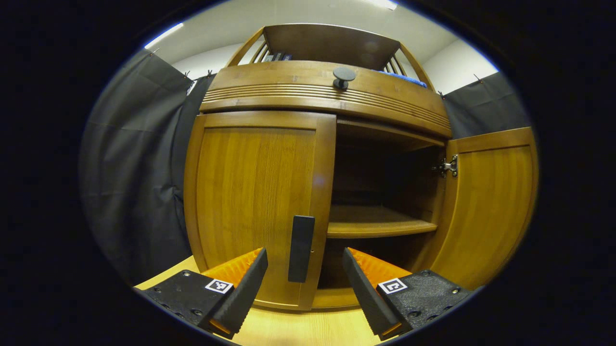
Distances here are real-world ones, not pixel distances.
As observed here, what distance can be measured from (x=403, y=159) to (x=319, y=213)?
0.387 meters

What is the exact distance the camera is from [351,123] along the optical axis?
0.810 feet

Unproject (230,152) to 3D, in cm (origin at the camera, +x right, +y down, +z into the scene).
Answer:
(-13.1, -4.5, 23.8)

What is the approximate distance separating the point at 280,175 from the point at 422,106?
33.5cm

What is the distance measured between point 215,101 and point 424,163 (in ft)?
1.714

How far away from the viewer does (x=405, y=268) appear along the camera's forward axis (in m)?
0.304

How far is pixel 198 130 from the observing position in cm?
23.3

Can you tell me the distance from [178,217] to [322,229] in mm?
1035

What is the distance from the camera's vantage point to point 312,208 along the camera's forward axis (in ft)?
0.778

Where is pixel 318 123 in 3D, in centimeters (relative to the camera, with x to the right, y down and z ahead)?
(2.0, -9.7, 23.8)

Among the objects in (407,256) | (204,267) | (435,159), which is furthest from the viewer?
(407,256)

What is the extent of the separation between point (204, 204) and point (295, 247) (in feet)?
0.608

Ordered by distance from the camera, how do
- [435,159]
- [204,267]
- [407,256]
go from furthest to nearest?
[407,256]
[435,159]
[204,267]

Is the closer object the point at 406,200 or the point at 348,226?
the point at 348,226

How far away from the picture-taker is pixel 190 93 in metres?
0.775

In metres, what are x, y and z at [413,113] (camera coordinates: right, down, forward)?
(0.212, -0.141, 0.230)

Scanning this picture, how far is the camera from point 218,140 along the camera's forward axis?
23.7 centimetres

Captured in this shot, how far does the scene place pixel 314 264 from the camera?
236 millimetres

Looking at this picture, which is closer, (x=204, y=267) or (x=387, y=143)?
(x=204, y=267)

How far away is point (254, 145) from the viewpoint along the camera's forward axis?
23.9cm

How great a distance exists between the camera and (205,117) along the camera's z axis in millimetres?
234

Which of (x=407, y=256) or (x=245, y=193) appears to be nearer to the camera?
(x=245, y=193)

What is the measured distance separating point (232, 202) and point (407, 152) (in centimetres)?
50.1
